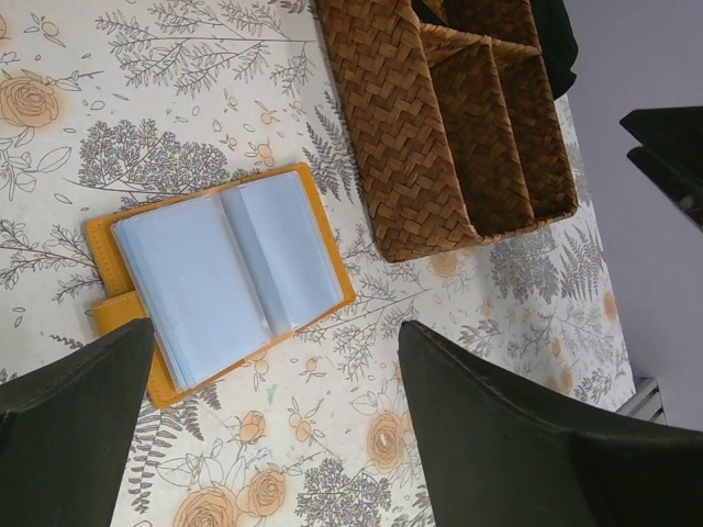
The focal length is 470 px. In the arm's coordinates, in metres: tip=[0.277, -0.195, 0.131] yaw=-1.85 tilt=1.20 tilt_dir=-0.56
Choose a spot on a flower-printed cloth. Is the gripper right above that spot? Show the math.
Flower-printed cloth: pixel (20, 115)
Where the gripper would land: (140, 349)
Offset right in the picture: about -0.070 m
Offset up in the picture: about 0.110 m
Picture right, in the arm's axes = (cos(yaw), sin(yaw)) = (cos(-1.85), sin(-1.85)) = (-0.276, -0.961)
Picture up, in the arm's axes = (-sin(yaw), cos(yaw)) = (0.961, -0.276)
Move = offset right * picture right + offset up * picture up = -0.070 * (-0.276, -0.961) + 0.110 * (0.961, -0.276) = (0.125, 0.037) m
Target = tip + move = (0.277, -0.195) + (0.125, 0.037) = (0.402, -0.158) m
Length of the move = sqrt(0.125^2 + 0.037^2) = 0.130 m
Lined up (within 0.02 m)? 0.130 >= 0.02, so no
